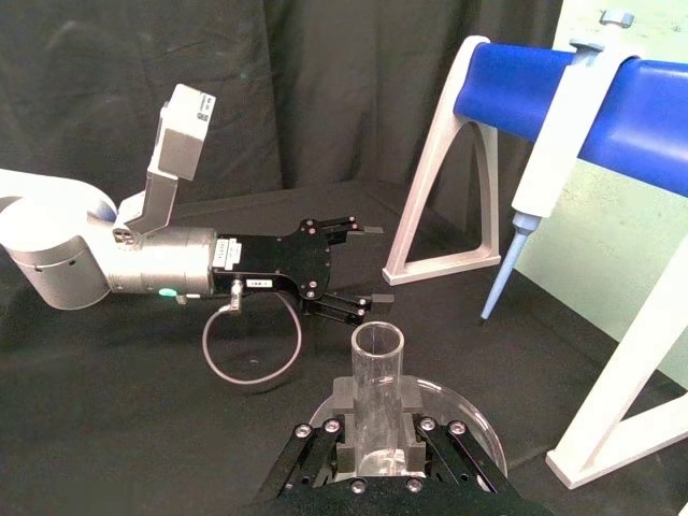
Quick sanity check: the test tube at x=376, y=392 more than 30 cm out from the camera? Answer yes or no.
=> No
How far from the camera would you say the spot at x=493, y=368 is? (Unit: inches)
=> Its depth is about 16.3 in.
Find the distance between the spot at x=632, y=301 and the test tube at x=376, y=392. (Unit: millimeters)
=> About 763 mm.
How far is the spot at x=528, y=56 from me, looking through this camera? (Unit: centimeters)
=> 35.4 cm.
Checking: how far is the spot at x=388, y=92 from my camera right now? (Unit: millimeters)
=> The camera is 755 mm from the spot at x=388, y=92.
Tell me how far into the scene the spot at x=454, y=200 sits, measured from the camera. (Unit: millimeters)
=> 889 mm, roughly.
